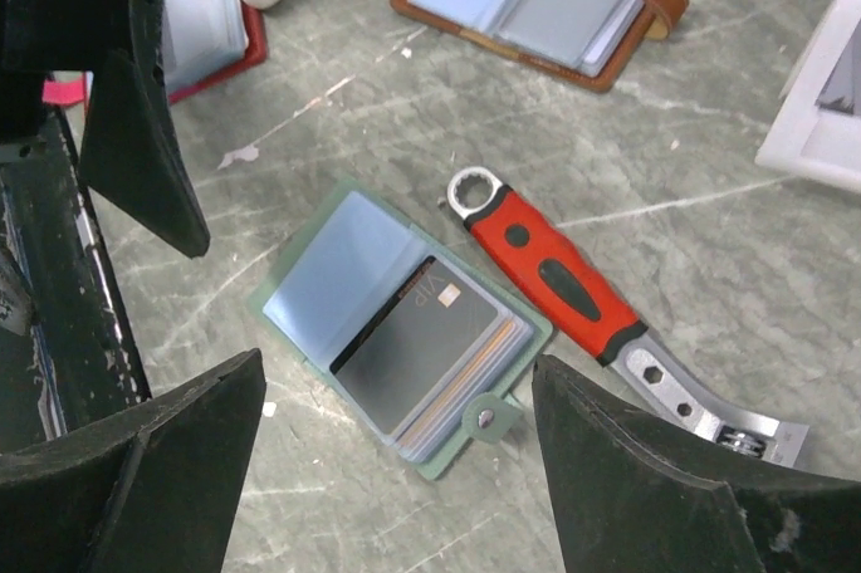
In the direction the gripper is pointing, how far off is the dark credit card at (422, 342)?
Measured along the approach axis, the fingertips are short of the dark credit card at (422, 342) by 8.5 cm.

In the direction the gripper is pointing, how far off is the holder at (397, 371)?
Measured along the approach axis, the fingertips are short of the holder at (397, 371) by 7.4 cm.

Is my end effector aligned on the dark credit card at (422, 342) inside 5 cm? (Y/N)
N

